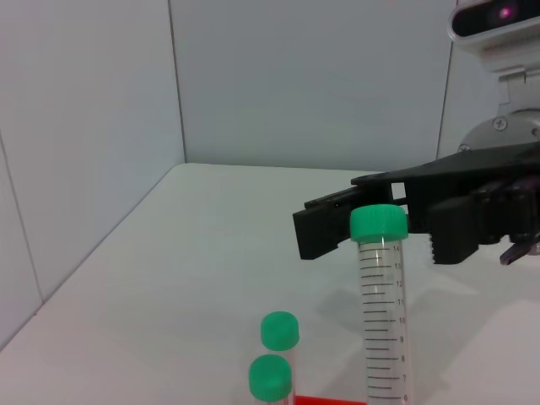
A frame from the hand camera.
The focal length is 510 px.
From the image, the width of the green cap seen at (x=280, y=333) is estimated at 2.0 centimeters.
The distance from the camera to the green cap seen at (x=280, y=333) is 27.3 centimeters.
